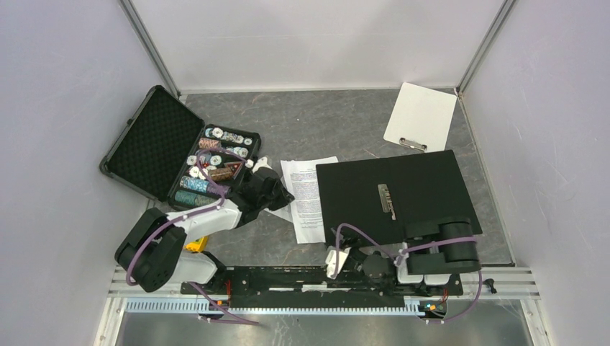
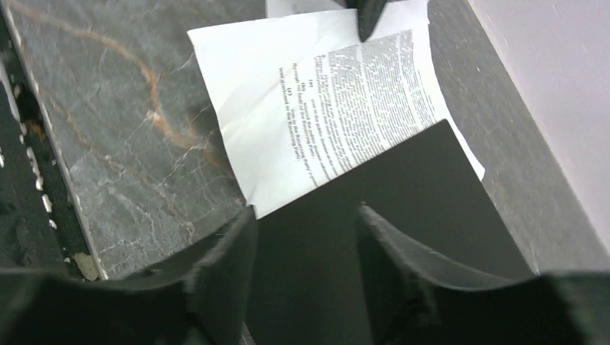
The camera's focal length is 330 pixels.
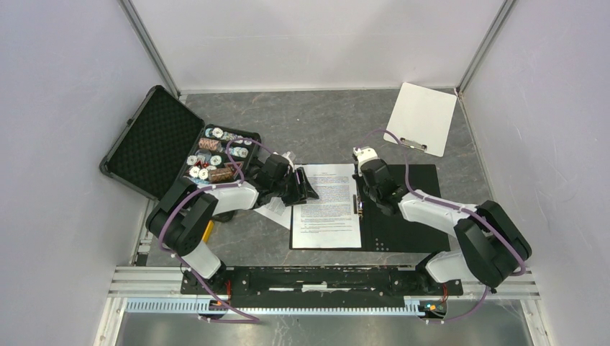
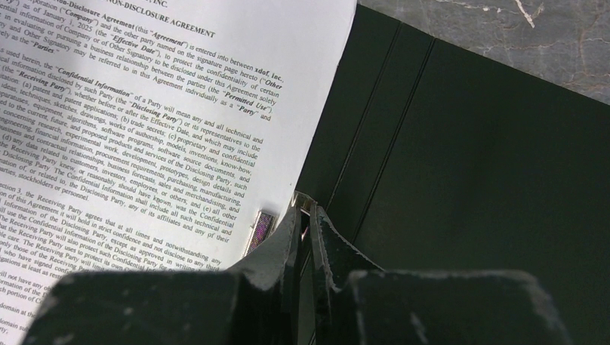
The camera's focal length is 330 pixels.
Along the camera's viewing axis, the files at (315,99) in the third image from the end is 22.6 cm out.
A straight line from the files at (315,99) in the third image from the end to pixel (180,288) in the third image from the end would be 18.3 cm long.
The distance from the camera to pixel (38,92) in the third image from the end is 13.9 cm.
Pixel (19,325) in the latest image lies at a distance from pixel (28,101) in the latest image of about 12.3 cm.
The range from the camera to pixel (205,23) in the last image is 17.1 cm.
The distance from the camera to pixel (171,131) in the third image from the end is 16.7 cm.
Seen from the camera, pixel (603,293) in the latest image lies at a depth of 18.0 cm.
